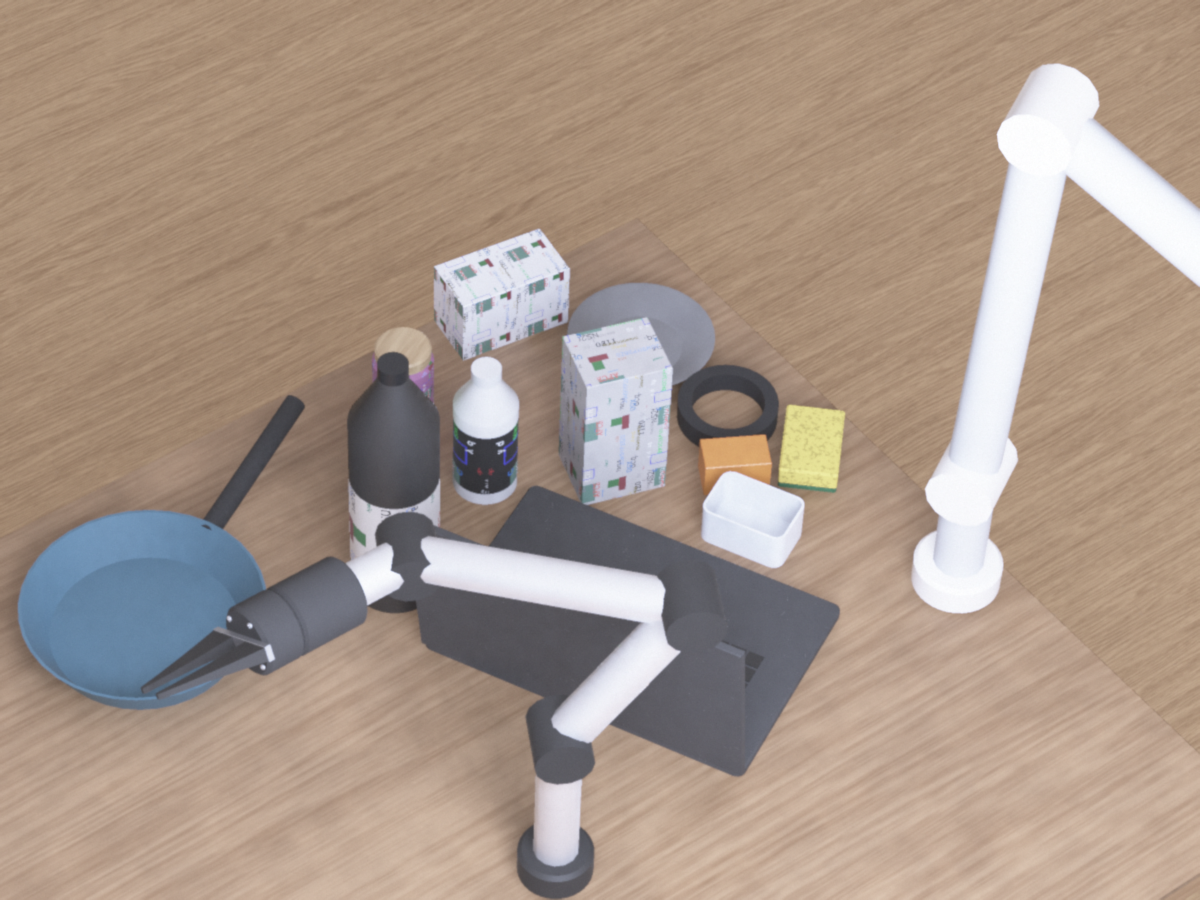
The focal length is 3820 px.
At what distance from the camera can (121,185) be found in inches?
208.47

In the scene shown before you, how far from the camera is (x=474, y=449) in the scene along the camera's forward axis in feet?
12.45

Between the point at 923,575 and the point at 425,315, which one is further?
the point at 425,315

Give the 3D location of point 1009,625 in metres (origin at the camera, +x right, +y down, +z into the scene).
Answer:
(0.404, 0.173, 3.767)

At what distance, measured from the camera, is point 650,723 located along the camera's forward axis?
3.62 meters

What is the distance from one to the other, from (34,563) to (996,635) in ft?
3.10

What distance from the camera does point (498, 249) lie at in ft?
13.07

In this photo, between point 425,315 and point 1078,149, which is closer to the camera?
point 1078,149

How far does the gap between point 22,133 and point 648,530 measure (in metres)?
1.84

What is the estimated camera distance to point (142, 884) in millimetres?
3525

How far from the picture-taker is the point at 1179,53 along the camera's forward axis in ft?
18.21

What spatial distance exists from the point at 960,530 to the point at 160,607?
0.79 meters

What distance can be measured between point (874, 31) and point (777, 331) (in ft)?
2.08

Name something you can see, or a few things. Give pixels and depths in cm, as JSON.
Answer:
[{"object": "tray", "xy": [752, 519], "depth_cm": 384.6}, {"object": "bottle", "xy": [485, 435], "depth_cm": 377.6}]

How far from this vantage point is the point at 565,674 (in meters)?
3.63

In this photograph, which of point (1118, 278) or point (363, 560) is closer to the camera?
point (363, 560)

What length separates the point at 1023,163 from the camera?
3327 millimetres

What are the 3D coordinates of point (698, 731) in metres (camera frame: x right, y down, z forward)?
(0.093, 0.265, 3.593)
